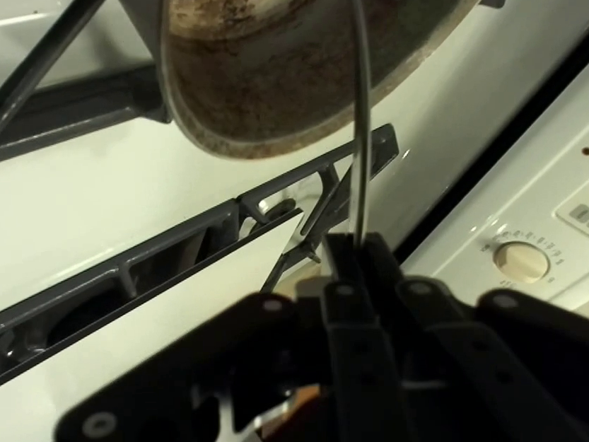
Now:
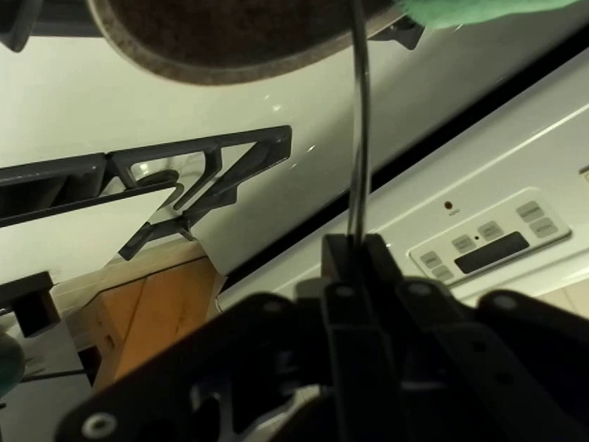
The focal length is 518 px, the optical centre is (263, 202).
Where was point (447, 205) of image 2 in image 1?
[586, 151]
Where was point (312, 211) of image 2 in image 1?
[434, 200]
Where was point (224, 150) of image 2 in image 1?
[336, 164]
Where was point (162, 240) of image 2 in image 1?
[294, 268]
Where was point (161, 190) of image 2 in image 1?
[291, 218]
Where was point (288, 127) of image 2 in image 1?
[389, 125]
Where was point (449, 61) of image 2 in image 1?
[541, 7]
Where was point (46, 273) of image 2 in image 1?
hidden
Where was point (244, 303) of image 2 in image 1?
on the gripper
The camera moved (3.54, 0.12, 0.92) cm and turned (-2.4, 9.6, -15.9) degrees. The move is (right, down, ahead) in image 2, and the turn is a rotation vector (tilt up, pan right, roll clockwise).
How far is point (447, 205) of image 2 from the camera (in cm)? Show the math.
In image 1: (586, 151)
Lens distortion: small
Without the rotation = (586, 151) rotated by (2.4, -9.6, 15.9) degrees = (481, 206)
Shift in x = 481 - 447 = 34 px
Pixels from centre = 481 - 263 = 218 px
Depth = (focal length * move right - pixels from centre * move ahead) / shift = (518 * 3.54 - 218 * 0.92) / 34 = (1833.72 - 200.56) / 34 = 1633.16 / 34 = 48.0 cm
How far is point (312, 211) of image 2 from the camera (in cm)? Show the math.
In image 1: (434, 200)
Lens distortion: small
Without the rotation = (434, 200) rotated by (2.4, -9.6, 15.9) degrees = (340, 212)
Shift in x = 340 - 312 = 28 px
Pixels from centre = 340 - 263 = 77 px
Depth = (focal length * move right - pixels from centre * move ahead) / shift = (518 * 3.54 - 77 * 0.92) / 28 = (1833.72 - 70.84) / 28 = 1762.88 / 28 = 63.0 cm
